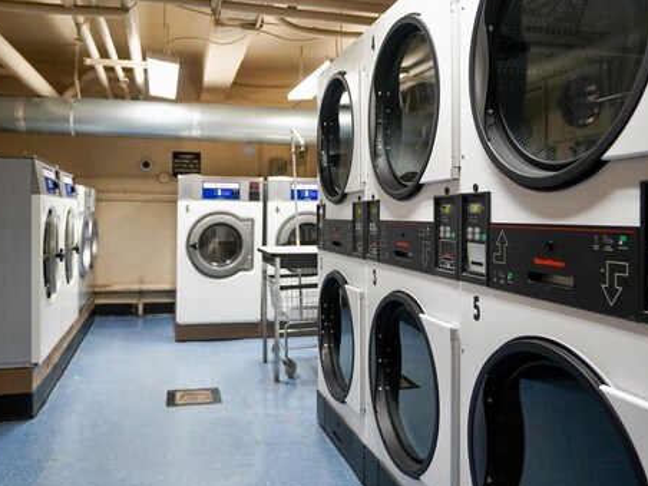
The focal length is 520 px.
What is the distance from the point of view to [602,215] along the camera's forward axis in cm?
103

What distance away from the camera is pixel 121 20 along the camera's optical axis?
4.11m

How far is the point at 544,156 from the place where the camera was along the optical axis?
1.24 metres

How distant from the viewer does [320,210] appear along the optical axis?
2903 mm

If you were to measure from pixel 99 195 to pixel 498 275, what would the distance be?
546 cm

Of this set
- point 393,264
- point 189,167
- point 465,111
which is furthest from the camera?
point 189,167

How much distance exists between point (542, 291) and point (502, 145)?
15.1 inches

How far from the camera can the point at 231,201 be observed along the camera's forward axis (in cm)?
490

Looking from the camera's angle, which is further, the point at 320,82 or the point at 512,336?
the point at 320,82

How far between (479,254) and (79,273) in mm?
3966

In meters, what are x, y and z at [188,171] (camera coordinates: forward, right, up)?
(6.11, -1.63, 0.86)

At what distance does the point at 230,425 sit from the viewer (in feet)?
9.77

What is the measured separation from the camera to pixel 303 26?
360 cm

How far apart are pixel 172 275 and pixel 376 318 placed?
4.50 m

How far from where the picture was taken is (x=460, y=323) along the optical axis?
153 centimetres

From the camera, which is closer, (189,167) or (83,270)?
(83,270)

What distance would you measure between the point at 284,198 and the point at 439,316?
11.5 ft

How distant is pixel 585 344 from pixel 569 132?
48 cm

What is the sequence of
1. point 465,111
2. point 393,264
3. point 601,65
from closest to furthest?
point 601,65, point 465,111, point 393,264

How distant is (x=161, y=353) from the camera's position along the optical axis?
14.6 ft

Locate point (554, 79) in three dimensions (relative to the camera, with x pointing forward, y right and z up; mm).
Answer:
(1284, 563, 402)

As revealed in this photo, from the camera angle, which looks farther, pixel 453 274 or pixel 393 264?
pixel 393 264

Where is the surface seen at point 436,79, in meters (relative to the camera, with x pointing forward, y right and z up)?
(1.59, 0.34, 0.50)
